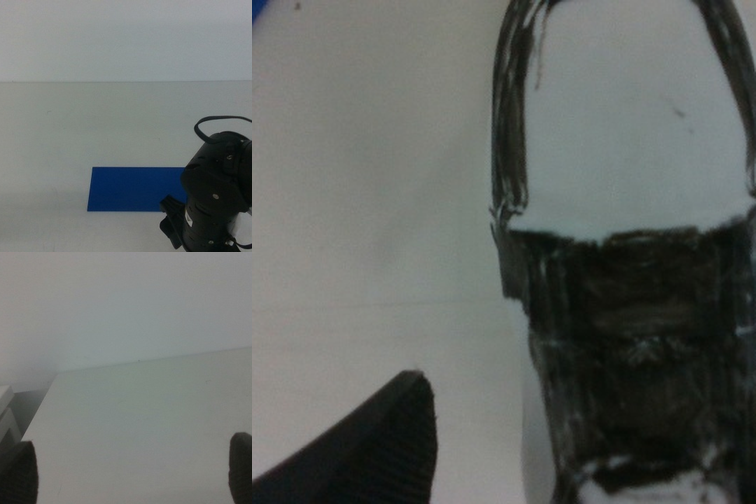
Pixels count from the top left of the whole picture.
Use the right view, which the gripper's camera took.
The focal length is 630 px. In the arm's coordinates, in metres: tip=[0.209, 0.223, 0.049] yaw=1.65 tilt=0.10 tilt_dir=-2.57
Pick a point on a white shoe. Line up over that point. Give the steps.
White shoe: at (631, 210)
Going straight down, the gripper lands at: (603, 425)
Offset right in the image ≈ 0.004 m
Offset up in the image ≈ 0.044 m
Image right, in the arm's axes = (cos(yaw), sin(yaw)) = (cos(1.65), sin(1.65)) = (-0.079, 0.997)
Image up, in the arm's axes = (-sin(yaw), cos(yaw)) = (-0.997, -0.079)
Move = offset right × image right + offset up × image up = 0.004 × (-0.079, 0.997) + 0.044 × (-0.997, -0.079) = (-0.044, 0.001) m
Goal = tip + move = (0.209, 0.223) + (-0.044, 0.001) = (0.165, 0.224) m
Distance to move = √((-0.044)² + 0.001²) = 0.044 m
Lined up to begin with (within 0.02 m)? 0.044 ≥ 0.02, so no
